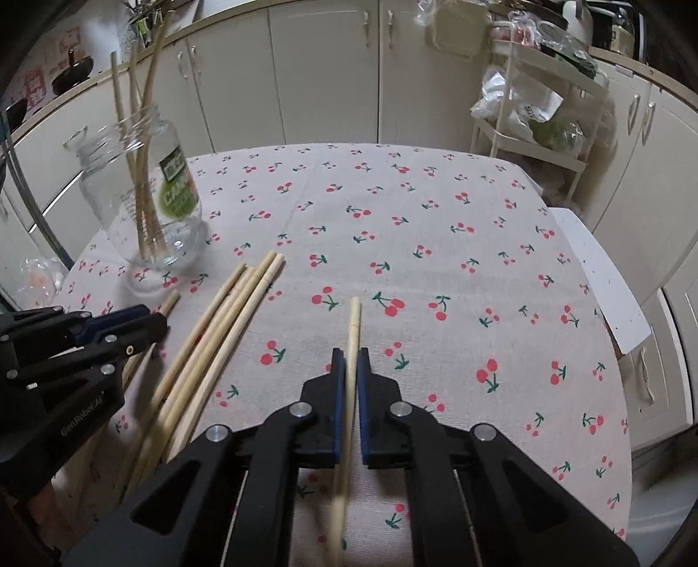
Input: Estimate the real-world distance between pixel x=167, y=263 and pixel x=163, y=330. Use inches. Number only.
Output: 2.6
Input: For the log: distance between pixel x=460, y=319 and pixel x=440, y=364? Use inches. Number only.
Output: 1.2
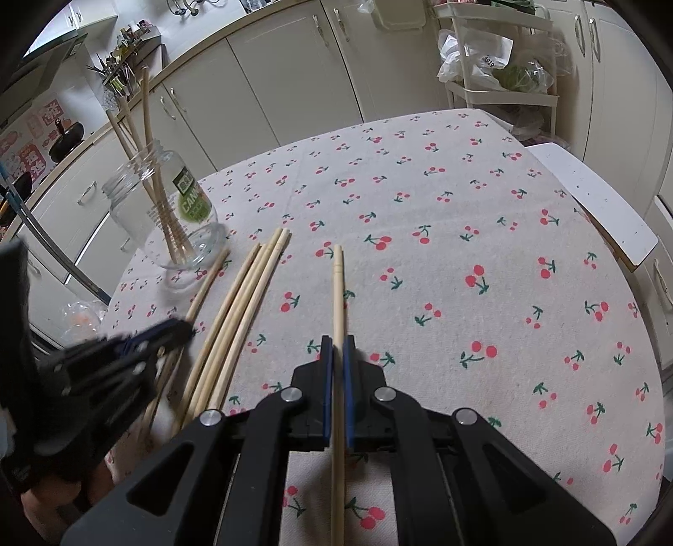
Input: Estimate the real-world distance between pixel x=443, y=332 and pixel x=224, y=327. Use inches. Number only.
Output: 5.4
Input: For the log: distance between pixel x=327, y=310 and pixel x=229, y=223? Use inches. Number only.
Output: 6.4
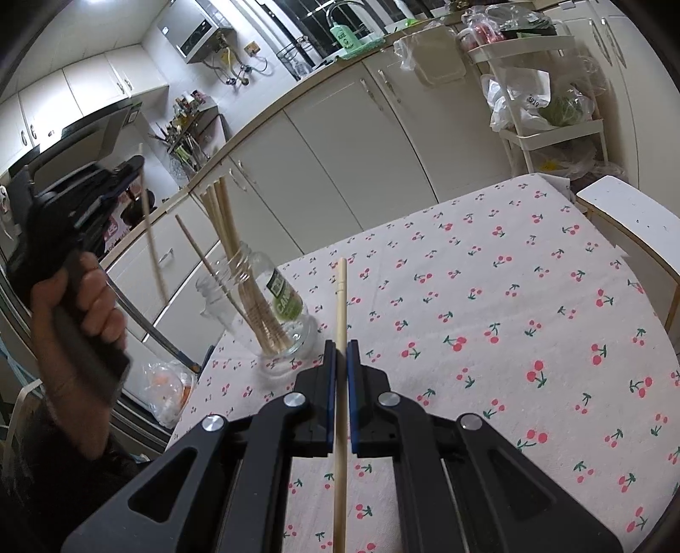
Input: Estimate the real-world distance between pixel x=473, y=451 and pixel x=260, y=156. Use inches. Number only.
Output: 48.5
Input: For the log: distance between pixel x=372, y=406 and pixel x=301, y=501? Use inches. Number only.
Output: 5.3
